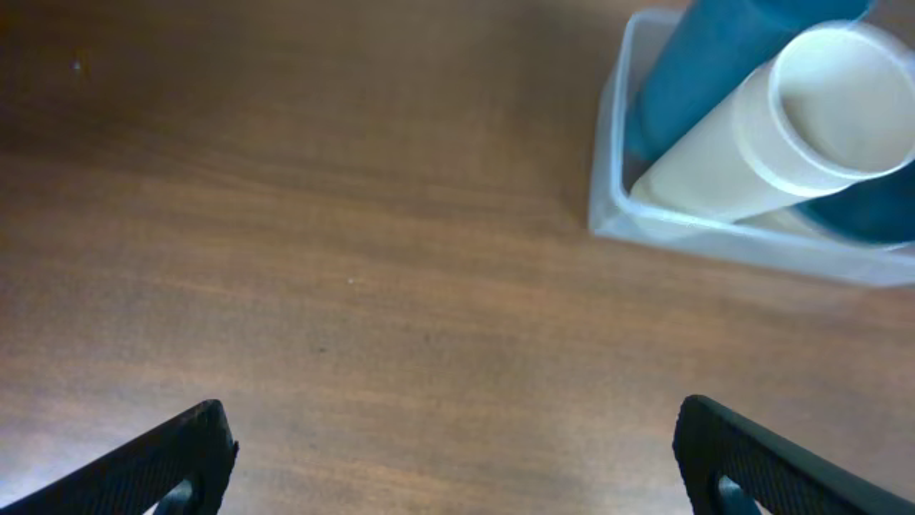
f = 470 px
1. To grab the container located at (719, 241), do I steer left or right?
Right.
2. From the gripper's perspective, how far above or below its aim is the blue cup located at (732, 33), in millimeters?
72 millimeters up.
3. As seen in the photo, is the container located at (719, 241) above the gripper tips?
Yes.
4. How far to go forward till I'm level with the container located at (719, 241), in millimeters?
About 279 millimeters.
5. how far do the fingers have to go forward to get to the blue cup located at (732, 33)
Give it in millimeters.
About 252 millimeters.
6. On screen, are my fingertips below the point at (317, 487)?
No.
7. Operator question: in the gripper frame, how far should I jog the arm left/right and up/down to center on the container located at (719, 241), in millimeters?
216 millimeters right and 83 millimeters down.
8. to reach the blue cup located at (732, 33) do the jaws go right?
Yes.
